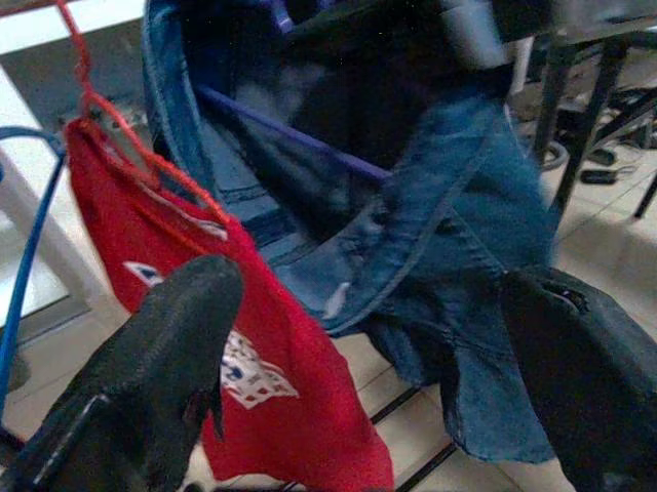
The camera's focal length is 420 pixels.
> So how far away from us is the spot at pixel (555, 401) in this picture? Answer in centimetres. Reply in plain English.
The spot at pixel (555, 401) sits 7.9 centimetres from the camera.
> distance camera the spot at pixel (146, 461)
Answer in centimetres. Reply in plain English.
Looking through the camera, the spot at pixel (146, 461) is about 6.3 centimetres away.
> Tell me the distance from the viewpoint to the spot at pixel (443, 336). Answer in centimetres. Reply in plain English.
Seen from the camera, the spot at pixel (443, 336) lies at a depth of 28.8 centimetres.
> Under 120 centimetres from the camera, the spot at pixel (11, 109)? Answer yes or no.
yes
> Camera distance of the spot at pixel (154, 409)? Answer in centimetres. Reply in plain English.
The spot at pixel (154, 409) lies at roughly 6.3 centimetres from the camera.
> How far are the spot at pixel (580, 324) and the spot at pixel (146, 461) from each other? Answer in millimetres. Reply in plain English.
Between the spot at pixel (580, 324) and the spot at pixel (146, 461), the distance is 75 millimetres.
